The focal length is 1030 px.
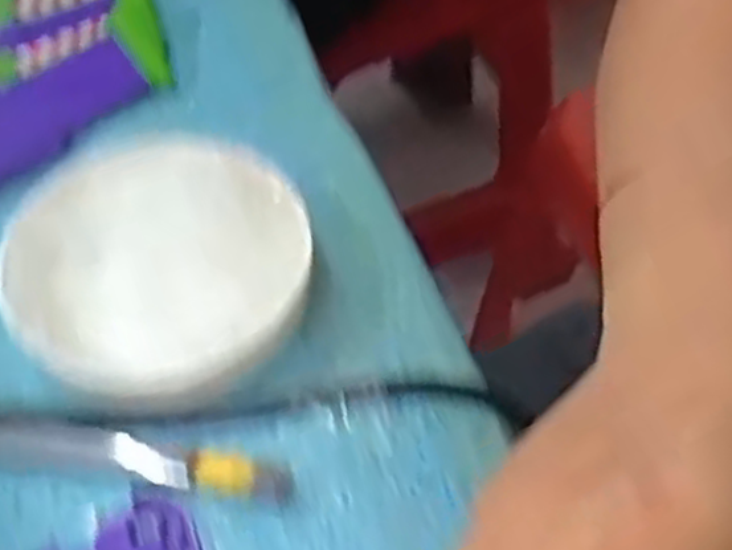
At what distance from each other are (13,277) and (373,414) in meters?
0.131

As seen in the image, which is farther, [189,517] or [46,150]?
[46,150]

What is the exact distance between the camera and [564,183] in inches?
38.11

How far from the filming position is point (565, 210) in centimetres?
99.9

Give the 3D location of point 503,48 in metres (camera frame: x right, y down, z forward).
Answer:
(0.132, -0.216, 1.024)

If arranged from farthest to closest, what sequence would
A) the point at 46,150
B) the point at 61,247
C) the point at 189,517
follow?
the point at 46,150, the point at 61,247, the point at 189,517

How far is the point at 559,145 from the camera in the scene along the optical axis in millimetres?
928

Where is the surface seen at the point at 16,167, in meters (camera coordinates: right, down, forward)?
(-0.139, -0.042, 0.413)

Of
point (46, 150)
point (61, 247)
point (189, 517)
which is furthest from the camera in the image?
point (46, 150)

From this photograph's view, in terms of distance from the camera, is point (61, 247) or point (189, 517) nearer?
point (189, 517)

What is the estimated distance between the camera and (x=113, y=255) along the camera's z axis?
363 millimetres

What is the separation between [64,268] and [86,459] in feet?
0.224

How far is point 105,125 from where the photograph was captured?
42.3 centimetres

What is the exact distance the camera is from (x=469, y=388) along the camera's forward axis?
13.70 inches

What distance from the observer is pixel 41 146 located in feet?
1.365

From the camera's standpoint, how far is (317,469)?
0.328 m

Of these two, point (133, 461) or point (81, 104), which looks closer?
point (133, 461)

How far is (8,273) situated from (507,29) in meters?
0.752

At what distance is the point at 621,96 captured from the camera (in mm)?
357

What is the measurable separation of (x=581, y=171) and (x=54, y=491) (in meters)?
0.716

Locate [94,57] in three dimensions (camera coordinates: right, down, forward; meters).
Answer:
(-0.112, -0.089, 0.433)

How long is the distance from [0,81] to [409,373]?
20.7 cm

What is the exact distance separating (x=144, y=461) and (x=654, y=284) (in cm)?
16.7
